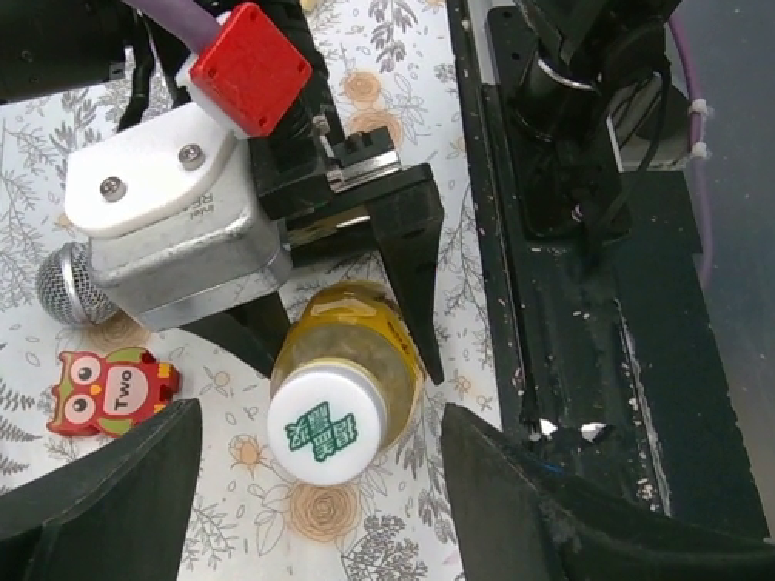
How far left or right of the fingertips is the red owl sticker at x=108, y=396? I need it in m. Reply in plain English.
It's 0.126 m to the left.
How far left or right of the fingertips is the bottle at x=347, y=378? I need it in m. Reply in plain English.
It's 0.006 m to the right.
Let me know the depth of the bottle at x=347, y=378. I need it in m. Reply in plain English.
About 0.148 m from the camera.
Along the line the hand is pointing, how far ahead of the fingertips does the red owl sticker at x=108, y=396 lie? I need it in m. Reply in plain English.
Roughly 0.118 m ahead of the tips.
Fingertips to the white cap at x=327, y=415, what's the distance? I need it in m. Reply in plain English.
0.002 m from the fingertips.
